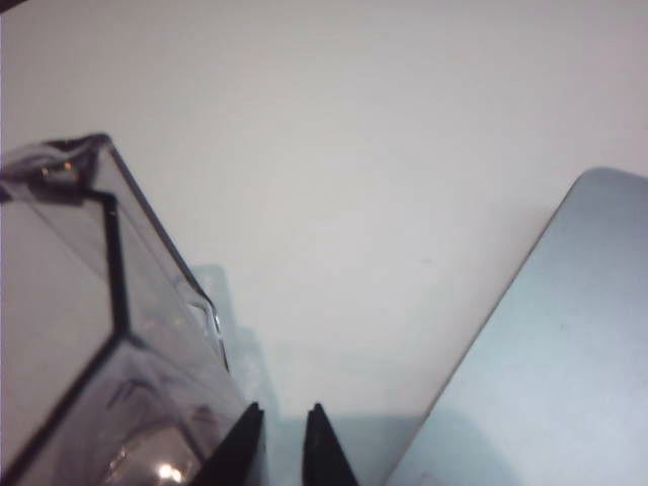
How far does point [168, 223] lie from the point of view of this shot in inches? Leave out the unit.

9.2

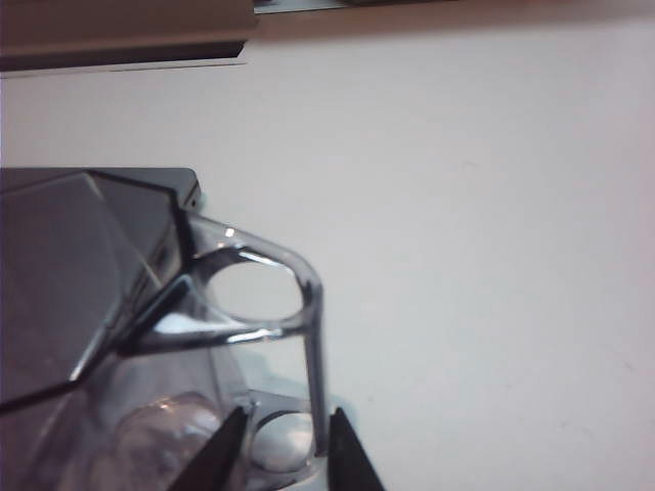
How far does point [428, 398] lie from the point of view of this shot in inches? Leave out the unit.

7.1

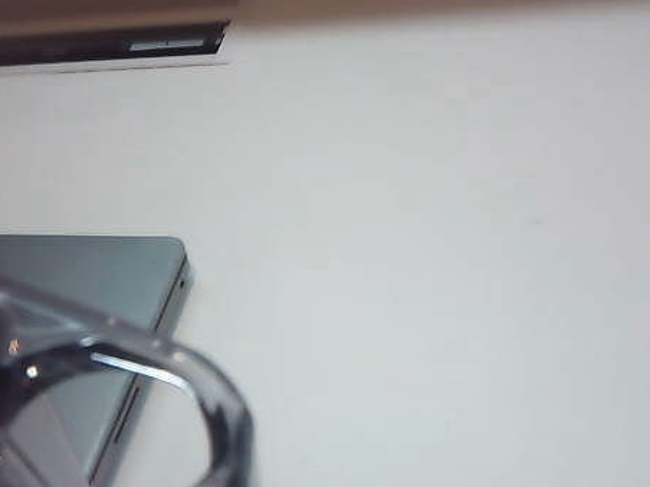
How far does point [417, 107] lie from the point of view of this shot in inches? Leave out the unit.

16.4

